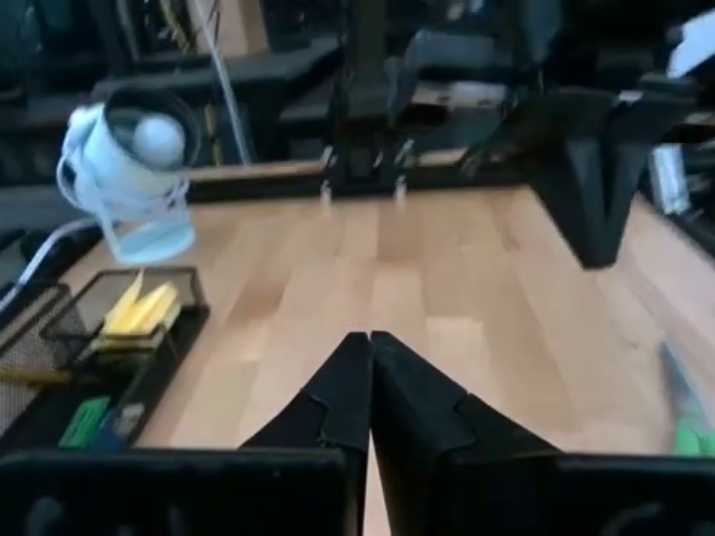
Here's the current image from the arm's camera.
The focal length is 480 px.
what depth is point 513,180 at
69.8 cm
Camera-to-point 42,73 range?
293.9 cm
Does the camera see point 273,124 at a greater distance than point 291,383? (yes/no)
Yes
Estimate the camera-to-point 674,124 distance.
22.5 cm
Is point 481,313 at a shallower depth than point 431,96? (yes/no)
No
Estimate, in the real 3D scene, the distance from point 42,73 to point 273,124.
282.0 cm
